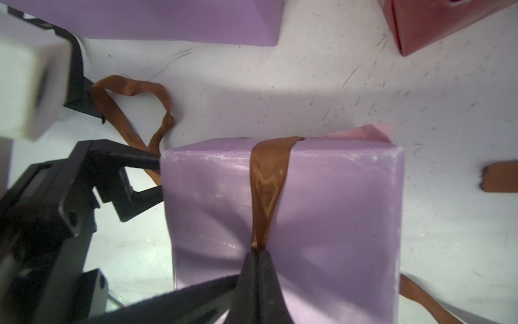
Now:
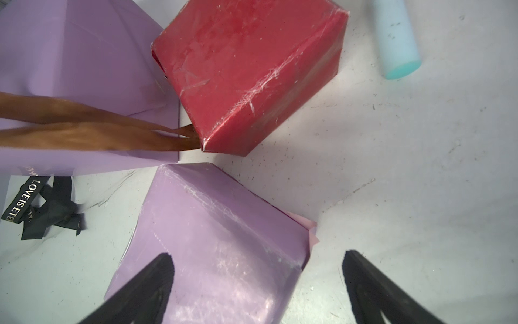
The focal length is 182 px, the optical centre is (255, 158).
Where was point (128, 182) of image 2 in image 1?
[180, 65]
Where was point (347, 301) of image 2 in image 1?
[504, 265]
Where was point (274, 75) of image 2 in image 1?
out of view
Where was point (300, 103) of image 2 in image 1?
out of view
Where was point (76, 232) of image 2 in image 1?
[98, 120]
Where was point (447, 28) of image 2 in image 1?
out of view
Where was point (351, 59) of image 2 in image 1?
out of view
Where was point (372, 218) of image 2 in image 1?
out of view
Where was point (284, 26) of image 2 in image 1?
out of view
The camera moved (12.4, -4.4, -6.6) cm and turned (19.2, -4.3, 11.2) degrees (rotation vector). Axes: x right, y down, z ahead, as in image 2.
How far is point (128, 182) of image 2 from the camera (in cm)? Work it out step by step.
Same point in image 1: (180, 65)
Lens distortion: small, but non-square pixels can throw off triangulation
Estimated depth ≈ 28.4 cm
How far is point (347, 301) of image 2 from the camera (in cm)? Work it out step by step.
Same point in image 1: (504, 265)
Lens distortion: small, but non-square pixels can throw off triangulation
Estimated depth ≈ 15.9 cm
